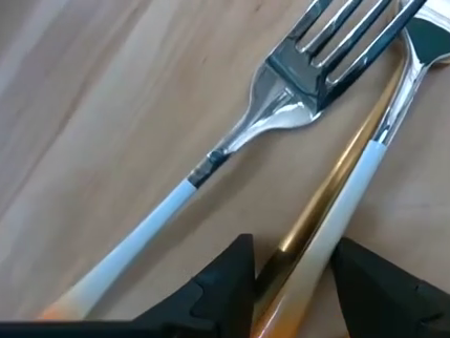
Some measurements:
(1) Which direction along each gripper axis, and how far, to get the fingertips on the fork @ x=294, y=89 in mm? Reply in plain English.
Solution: For the jaws to reach the fork @ x=294, y=89, they need to travel 2 mm left, 50 mm up and 6 mm forward.
